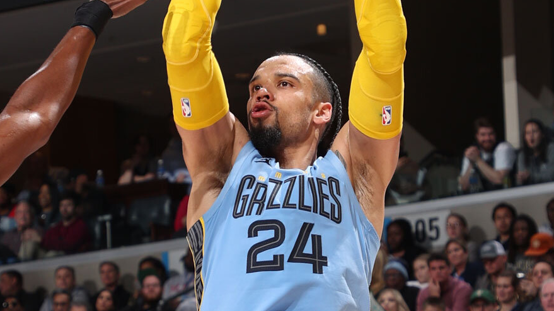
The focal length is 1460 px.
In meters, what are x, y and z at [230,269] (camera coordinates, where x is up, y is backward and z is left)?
(-0.33, -4.23, 0.13)

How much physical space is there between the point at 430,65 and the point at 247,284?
12.7 meters

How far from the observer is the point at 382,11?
4.41 metres

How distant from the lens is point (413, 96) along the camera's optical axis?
16601mm

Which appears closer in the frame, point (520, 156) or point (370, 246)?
point (370, 246)

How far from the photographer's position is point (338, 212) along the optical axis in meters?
4.30

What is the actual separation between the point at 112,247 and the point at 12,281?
124 centimetres

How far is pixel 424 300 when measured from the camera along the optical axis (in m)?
11.3

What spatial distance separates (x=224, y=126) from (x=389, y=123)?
0.51 meters

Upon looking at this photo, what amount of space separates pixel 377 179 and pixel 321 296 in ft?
1.70

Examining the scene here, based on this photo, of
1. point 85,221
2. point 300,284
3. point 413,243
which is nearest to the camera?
point 300,284

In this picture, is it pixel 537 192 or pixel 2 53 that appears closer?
pixel 537 192

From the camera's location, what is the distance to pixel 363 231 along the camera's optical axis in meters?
4.41

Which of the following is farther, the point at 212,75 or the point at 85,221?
the point at 85,221

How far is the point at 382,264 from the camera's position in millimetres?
12115

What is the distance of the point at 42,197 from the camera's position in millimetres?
15708

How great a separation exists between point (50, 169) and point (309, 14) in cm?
383

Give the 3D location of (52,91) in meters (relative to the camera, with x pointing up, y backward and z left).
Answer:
(0.21, -4.81, 0.74)

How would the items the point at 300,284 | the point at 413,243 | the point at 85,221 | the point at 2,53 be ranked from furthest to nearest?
1. the point at 2,53
2. the point at 85,221
3. the point at 413,243
4. the point at 300,284

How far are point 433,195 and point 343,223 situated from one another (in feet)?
31.4

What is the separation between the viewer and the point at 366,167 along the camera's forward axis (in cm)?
450

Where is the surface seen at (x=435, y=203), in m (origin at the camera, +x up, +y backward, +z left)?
(-0.44, -13.78, -1.49)

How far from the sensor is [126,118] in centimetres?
2022
